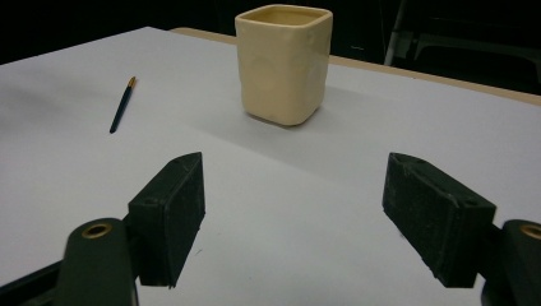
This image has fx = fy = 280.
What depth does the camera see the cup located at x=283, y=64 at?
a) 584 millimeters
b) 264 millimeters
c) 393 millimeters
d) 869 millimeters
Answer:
b
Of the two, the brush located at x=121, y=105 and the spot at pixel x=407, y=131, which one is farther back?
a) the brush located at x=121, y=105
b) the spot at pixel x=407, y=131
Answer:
a
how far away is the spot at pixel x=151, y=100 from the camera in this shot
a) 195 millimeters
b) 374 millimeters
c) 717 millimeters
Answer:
b
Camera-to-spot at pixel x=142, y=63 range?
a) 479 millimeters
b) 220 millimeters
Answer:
a
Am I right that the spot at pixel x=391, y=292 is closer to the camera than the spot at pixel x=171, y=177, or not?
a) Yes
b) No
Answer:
b
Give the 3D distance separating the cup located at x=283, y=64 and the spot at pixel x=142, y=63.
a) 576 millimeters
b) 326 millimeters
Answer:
b
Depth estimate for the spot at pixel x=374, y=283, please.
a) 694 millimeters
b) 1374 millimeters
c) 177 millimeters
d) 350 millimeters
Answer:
c
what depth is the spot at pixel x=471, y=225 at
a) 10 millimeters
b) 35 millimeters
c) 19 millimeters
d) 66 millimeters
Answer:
d
